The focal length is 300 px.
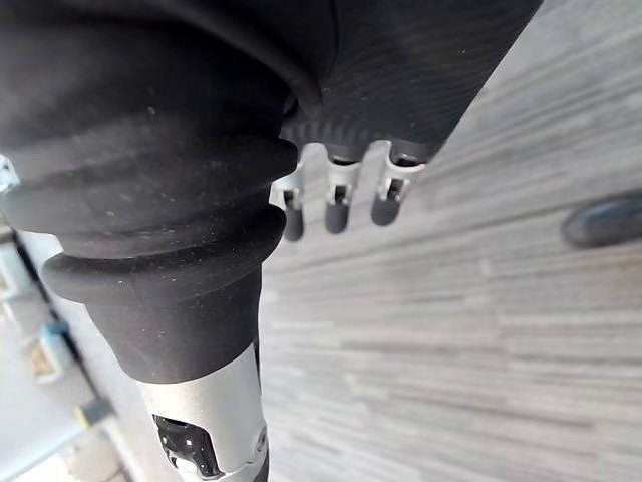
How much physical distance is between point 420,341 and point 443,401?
0.513 feet

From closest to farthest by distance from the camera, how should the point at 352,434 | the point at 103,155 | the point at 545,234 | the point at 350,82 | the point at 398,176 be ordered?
the point at 103,155, the point at 350,82, the point at 398,176, the point at 545,234, the point at 352,434

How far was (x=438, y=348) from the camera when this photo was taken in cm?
64.2

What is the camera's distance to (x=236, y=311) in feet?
0.215

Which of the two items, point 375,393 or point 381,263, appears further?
point 375,393

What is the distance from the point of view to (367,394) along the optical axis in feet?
2.794

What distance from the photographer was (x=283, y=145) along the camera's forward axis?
6.6cm

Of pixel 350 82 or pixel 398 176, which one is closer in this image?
pixel 350 82

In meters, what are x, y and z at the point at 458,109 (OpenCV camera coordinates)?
(0.042, -0.041, 0.087)

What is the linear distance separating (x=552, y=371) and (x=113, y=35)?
26.82 inches

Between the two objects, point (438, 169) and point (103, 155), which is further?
point (438, 169)

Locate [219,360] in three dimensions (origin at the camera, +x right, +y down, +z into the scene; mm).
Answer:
(-20, 23, 65)

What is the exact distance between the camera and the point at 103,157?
0.045 metres

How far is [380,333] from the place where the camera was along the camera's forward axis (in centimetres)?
73.1

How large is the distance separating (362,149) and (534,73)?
1.441ft

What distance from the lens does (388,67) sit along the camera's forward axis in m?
0.067

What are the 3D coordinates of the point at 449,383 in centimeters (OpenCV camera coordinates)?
(29.7, 28.3, 65.9)

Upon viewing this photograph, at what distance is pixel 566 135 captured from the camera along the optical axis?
40.0 cm

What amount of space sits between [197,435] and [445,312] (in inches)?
24.01

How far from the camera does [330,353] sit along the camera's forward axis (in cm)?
89.1

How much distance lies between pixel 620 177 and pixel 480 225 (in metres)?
0.174

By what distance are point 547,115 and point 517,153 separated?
0.182 feet

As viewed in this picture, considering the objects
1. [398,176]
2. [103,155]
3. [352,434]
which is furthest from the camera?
[352,434]
